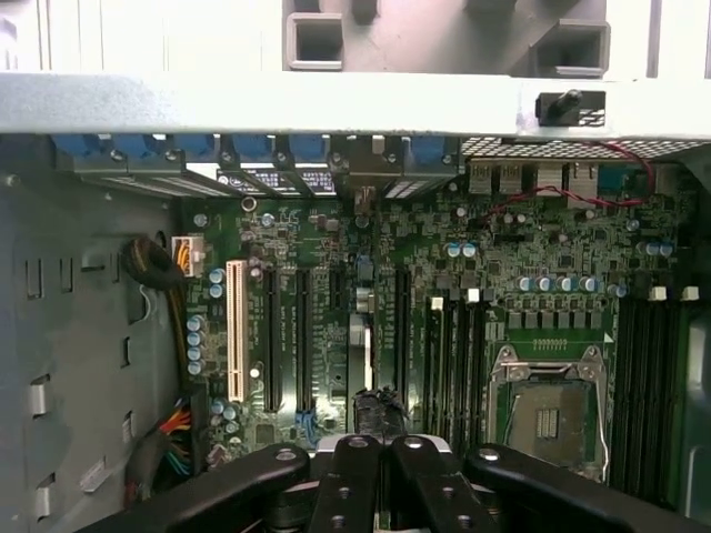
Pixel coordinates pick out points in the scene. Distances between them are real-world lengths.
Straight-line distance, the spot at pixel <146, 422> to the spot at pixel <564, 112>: 0.243 metres.
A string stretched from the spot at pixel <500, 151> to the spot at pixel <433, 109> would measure 0.117 metres.
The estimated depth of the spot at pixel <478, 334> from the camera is 0.276 metres.
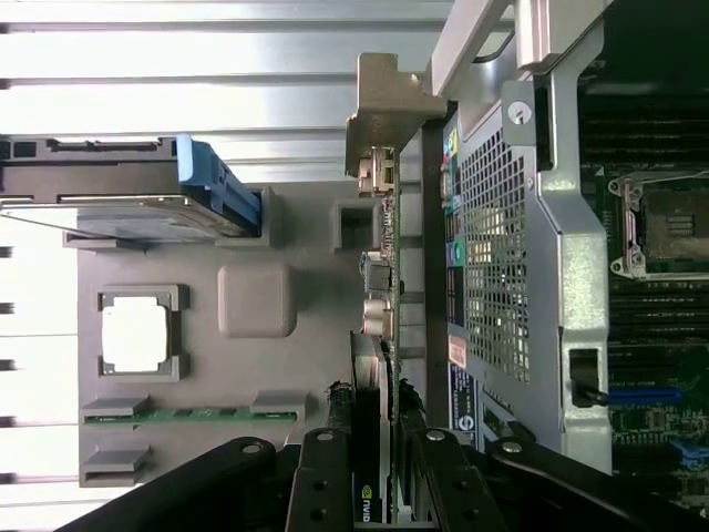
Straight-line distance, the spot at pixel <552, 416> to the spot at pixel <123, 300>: 0.264 metres.
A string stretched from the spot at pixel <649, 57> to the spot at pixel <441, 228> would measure 0.155 metres.
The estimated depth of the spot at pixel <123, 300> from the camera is 0.290 metres.
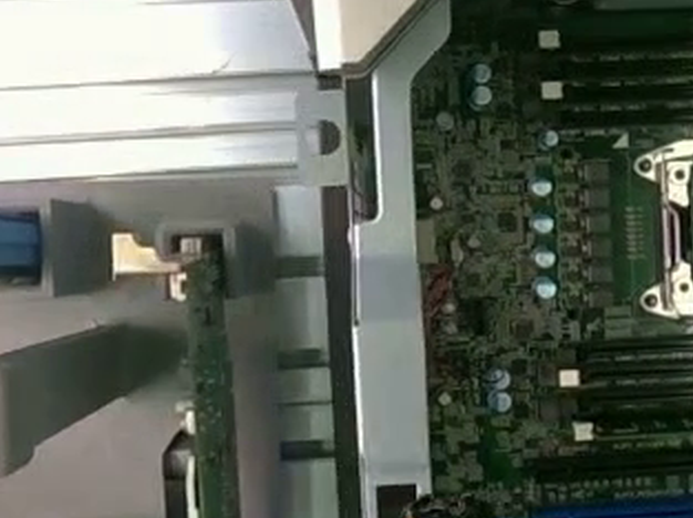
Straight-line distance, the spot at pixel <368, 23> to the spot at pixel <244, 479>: 0.229 metres.
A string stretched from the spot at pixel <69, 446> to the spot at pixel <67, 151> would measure 0.126 metres.
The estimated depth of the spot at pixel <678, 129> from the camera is 0.350 metres.
